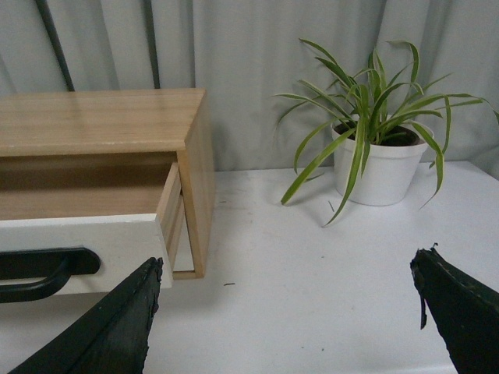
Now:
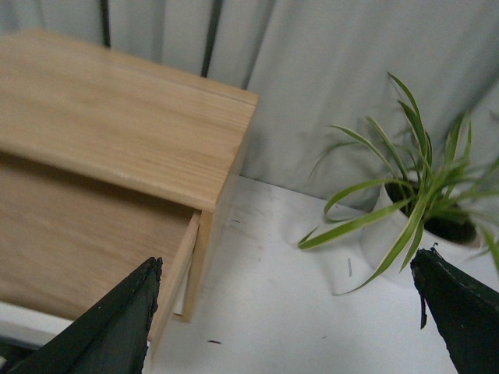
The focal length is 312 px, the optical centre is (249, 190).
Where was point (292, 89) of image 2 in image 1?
[232, 78]
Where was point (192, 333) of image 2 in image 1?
[208, 284]
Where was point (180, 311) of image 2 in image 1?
[192, 266]
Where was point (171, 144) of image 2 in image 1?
[141, 123]
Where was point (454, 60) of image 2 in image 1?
[345, 13]
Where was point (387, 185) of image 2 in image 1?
[335, 127]
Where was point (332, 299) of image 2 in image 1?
[322, 230]
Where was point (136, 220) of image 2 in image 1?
[132, 193]
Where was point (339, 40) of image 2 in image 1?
[253, 27]
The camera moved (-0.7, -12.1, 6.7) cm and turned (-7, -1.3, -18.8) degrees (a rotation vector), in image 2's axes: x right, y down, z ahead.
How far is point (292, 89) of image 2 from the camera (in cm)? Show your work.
Match in image 1: (232, 78)
Lens distortion: small
Without the rotation = (232, 78) rotated by (7, 1.3, 18.8) degrees = (284, 35)
Parallax in y = 35 - 89 = -54 px
Pixels from centre = 35 - 190 = -155 px
Depth = (focal length × move down - pixels from centre × move ahead) / parallax = (312 × (-12.1) - (-155) × 6.7) / (-54) = (-3775.2 - (-1038.5)) / (-54) = -2736.7 / (-54) = 50.7 cm
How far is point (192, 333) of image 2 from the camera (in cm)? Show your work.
Match in image 1: (208, 284)
Lens distortion: small
Without the rotation = (208, 284) rotated by (7, 1.3, 18.8) degrees = (195, 228)
Parallax in y = 228 - 333 = -105 px
Pixels from centre = 228 - 190 = 38 px
Depth = (focal length × move down - pixels from centre × move ahead) / parallax = (312 × (-12.1) - 38 × 6.7) / (-105) = (-3775.2 - 254.6) / (-105) = -4029.8 / (-105) = 38.4 cm
